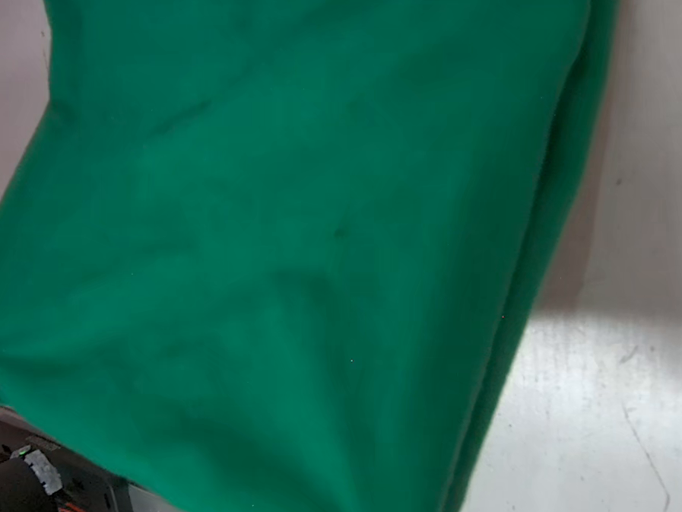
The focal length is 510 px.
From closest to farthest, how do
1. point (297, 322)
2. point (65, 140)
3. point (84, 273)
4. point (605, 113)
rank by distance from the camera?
1. point (605, 113)
2. point (297, 322)
3. point (84, 273)
4. point (65, 140)

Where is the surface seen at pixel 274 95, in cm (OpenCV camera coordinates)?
(-1.9, -4.6, 16.8)

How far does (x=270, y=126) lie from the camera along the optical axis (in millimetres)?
169

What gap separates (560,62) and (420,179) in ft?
0.147

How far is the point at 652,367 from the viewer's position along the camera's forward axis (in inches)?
5.24

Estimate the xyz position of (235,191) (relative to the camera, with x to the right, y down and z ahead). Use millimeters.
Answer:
(-34, -19, 178)

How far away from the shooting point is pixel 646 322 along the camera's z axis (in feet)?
0.433

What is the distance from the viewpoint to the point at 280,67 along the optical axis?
16.7 cm

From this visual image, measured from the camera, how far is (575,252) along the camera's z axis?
141 millimetres

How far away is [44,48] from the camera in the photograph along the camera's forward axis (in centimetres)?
28.4

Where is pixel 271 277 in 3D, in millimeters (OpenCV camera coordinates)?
(-21, 7, 166)

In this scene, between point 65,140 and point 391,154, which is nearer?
point 391,154

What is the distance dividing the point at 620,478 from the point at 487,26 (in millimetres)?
128

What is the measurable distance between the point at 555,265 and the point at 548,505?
0.078m

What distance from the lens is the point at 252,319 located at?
6.56 inches

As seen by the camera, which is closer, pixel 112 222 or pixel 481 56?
pixel 481 56

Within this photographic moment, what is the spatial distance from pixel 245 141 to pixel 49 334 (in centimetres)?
10.3

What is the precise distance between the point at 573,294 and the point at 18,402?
0.198 metres

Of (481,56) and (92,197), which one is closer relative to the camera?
(481,56)

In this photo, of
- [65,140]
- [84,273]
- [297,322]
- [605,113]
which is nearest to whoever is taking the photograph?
[605,113]

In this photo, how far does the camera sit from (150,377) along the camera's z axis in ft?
0.595

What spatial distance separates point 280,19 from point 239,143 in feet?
0.123

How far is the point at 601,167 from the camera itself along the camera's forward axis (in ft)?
0.435
